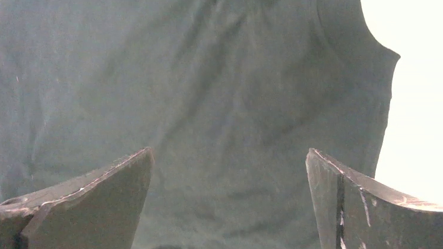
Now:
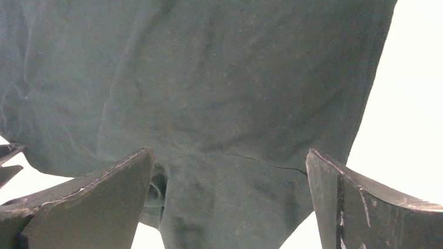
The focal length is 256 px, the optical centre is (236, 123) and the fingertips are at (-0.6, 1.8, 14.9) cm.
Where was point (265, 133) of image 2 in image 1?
[285, 222]
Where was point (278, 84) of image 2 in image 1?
[295, 182]
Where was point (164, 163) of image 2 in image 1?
[184, 247]
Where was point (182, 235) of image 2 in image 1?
out of view
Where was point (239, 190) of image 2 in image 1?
out of view
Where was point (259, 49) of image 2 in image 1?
[277, 154]
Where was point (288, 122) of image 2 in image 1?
[306, 214]
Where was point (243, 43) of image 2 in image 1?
[263, 148]
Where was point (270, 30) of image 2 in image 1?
[287, 140]
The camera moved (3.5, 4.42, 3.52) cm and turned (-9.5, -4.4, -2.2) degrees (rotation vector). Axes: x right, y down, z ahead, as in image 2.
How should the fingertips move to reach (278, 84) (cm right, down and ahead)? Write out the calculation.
Match in image 1: (295, 182)
Lens distortion: small
Without the rotation = (295, 182) rotated by (9.5, 4.4, 2.2) degrees = (313, 142)
Shift in y = 142 - 84 = 58 px
Pixels from centre = 142 - 123 = 19 px
Depth = (focal length · move down - pixels from centre · move ahead) / shift = (256 · 4.42 - 19 · 3.52) / 58 = (1131.52 - 66.88) / 58 = 1064.64 / 58 = 18.4 cm
Right of the camera = (x - centre x) · depth / focal length = (278 - 236) · 18.4 / 256 = 3.0 cm
Down from the camera = (y - centre y) · depth / focal length = (84 - 123) · 18.4 / 256 = -2.8 cm
Offset = (right, down, depth) - fingertips = (3.0, -2.8, 18.4) - (-0.6, 1.8, 14.9) = (3.6, -4.6, 3.5) cm
Between the fingers? no
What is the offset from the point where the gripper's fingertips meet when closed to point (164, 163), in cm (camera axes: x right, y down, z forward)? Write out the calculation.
Match in image 1: (184, 247)
Lens distortion: small
Without the rotation = (184, 247) rotated by (9.5, 4.4, 2.2) degrees = (203, 195)
Shift in x = 203 - 164 = 39 px
Pixels from centre = 203 - 236 = -33 px
Depth = (focal length · move right - pixels from centre · move ahead) / shift = (256 · 3.5 - (-33) · 3.52) / 39 = (896 - (-116.16)) / 39 = 1012.16 / 39 = 26.0 cm
Right of the camera = (x - centre x) · depth / focal length = (164 - 236) · 26.0 / 256 = -7.3 cm
Down from the camera = (y - centre y) · depth / focal length = (163 - 123) · 26.0 / 256 = 4.1 cm
Offset = (right, down, depth) - fingertips = (-7.3, 4.1, 26.0) - (-0.6, 1.8, 14.9) = (-6.7, 2.3, 11.1) cm
Between the fingers? no
